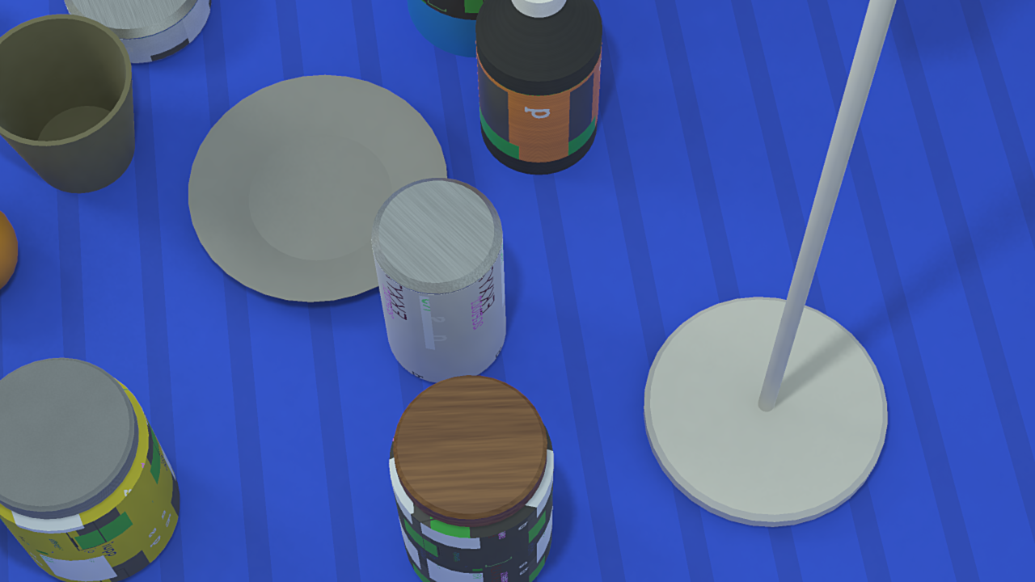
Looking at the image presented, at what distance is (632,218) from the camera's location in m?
1.073

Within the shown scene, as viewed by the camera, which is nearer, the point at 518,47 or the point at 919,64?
the point at 518,47

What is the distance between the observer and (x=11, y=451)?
0.890 metres

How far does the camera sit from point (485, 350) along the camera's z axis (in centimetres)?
100.5

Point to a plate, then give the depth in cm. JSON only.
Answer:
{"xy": [306, 183], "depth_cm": 108.0}

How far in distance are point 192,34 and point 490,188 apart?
207 millimetres

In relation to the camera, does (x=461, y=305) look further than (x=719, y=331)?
No

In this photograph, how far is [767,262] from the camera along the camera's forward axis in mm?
1060

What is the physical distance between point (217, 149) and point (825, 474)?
393mm

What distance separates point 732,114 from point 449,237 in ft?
0.815

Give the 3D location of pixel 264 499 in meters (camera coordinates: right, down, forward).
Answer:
(-0.136, 0.112, 1.000)

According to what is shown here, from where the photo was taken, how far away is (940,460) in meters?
1.006

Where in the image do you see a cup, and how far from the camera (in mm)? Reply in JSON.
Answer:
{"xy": [67, 100], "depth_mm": 1098}

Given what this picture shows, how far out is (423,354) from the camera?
99.2 centimetres

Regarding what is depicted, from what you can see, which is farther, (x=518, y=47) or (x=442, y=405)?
(x=518, y=47)

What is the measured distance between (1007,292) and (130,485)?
1.628 ft

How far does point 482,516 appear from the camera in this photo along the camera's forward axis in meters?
0.855

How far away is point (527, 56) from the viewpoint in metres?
0.989

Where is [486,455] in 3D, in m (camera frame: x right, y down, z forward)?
(-0.014, 0.077, 0.866)
